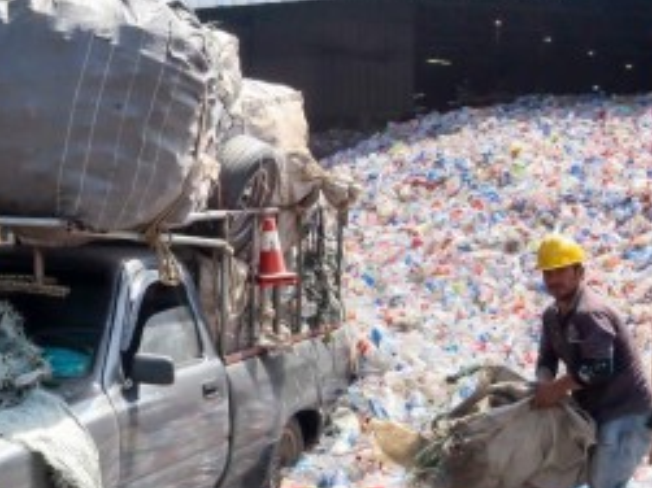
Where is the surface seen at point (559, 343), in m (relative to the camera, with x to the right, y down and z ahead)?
(1.07, 0.46, 6.03)

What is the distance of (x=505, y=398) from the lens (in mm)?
6296

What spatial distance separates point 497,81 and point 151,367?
96.9 ft

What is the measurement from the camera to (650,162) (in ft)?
54.0

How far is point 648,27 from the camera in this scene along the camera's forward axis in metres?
31.0

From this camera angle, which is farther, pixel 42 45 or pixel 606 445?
pixel 606 445

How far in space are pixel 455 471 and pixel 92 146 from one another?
2.35 metres

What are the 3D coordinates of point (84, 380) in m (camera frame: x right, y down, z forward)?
(-1.01, 0.57, 5.29)

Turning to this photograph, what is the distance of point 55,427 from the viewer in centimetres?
481

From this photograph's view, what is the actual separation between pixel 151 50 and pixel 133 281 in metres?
1.19

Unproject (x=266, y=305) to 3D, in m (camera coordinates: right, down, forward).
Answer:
(-0.35, 0.35, 7.38)

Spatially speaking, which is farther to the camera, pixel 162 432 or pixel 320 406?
pixel 320 406

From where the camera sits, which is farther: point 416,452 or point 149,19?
point 416,452

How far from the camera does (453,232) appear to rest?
14926 mm

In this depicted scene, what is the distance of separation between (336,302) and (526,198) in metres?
7.29

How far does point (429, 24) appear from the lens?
28.0 metres

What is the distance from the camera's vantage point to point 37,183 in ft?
16.2

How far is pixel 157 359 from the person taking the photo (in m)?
5.24

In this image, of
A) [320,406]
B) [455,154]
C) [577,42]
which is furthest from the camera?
[577,42]

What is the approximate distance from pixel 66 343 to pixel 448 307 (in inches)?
299

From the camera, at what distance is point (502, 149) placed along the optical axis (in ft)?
57.4

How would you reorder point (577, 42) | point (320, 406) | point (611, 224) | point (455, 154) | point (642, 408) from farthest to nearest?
point (577, 42), point (455, 154), point (611, 224), point (320, 406), point (642, 408)

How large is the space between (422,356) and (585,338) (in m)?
4.67
